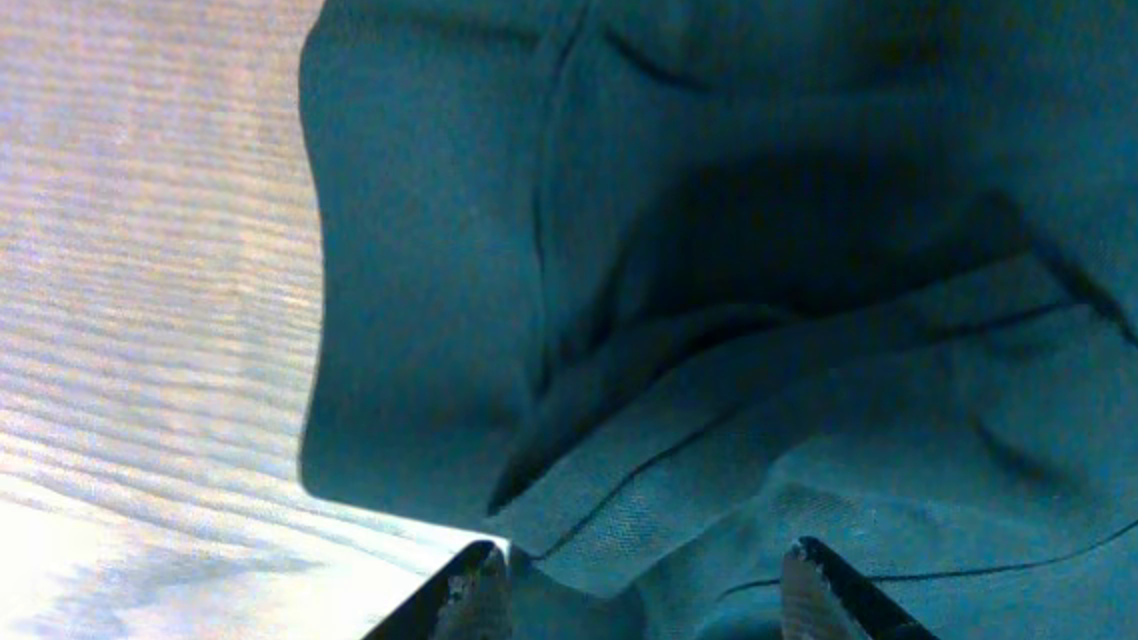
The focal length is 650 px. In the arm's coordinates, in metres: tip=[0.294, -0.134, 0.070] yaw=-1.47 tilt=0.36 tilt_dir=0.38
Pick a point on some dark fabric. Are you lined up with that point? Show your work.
Dark fabric: pixel (803, 255)
Where the gripper would land: (663, 468)
Offset right in the image ≈ 0.033 m
Offset up in the image ≈ 0.048 m
Image right, in the arm's axes = (cos(yaw), sin(yaw)) = (cos(-1.47), sin(-1.47)) = (0.101, -0.995)
Image up, in the arm's axes = (-sin(yaw), cos(yaw)) = (0.995, 0.101)
Move = offset right · image right + offset up · image up = 0.033 · (0.101, -0.995) + 0.048 · (0.995, 0.101) = (0.051, -0.028) m
Target = tip + move = (0.294, -0.134) + (0.051, -0.028) = (0.345, -0.162) m
Length of the move = √(0.051² + (-0.028)²) = 0.058 m
Lined up (within 0.02 m)? 0.058 ≥ 0.02, so no
